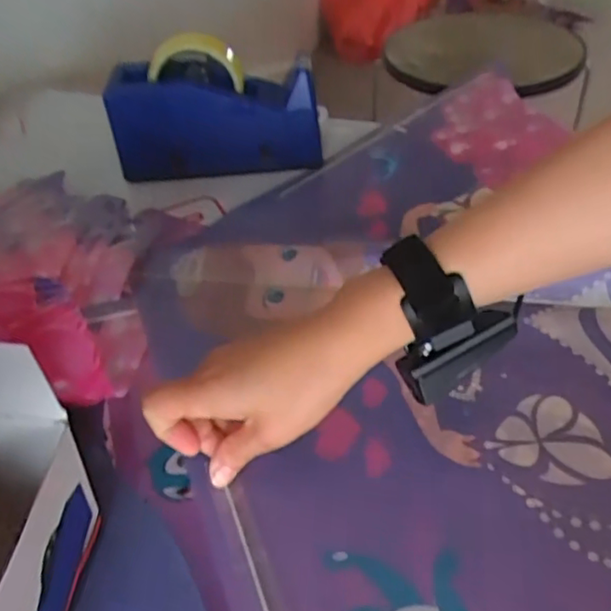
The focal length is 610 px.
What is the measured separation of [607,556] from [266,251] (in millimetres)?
320

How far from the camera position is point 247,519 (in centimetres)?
35.5

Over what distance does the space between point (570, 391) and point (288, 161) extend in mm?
358

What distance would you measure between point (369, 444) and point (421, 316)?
0.105 meters

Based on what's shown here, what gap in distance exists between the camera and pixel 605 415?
387 millimetres

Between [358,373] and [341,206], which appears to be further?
[341,206]

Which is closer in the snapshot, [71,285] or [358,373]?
[358,373]

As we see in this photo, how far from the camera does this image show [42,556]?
273 mm

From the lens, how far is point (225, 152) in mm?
618

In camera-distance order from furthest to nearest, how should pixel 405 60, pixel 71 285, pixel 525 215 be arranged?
pixel 405 60 → pixel 71 285 → pixel 525 215

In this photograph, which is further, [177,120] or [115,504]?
[177,120]

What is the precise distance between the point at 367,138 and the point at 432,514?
17.51 inches

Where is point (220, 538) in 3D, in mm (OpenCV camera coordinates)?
(-48, 133, 349)

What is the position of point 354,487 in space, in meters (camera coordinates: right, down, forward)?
(0.029, 0.109, 0.367)

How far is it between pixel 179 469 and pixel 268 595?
9.9 centimetres

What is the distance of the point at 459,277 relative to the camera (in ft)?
1.038

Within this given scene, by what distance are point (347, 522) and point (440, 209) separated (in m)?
0.310

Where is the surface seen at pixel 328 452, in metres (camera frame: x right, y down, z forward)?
(0.014, 0.092, 0.384)

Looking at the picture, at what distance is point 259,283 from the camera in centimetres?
50.3

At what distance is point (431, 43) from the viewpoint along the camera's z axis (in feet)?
3.283

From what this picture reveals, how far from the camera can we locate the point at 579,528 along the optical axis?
336 millimetres

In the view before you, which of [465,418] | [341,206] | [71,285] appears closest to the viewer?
[465,418]

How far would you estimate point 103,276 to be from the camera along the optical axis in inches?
19.93
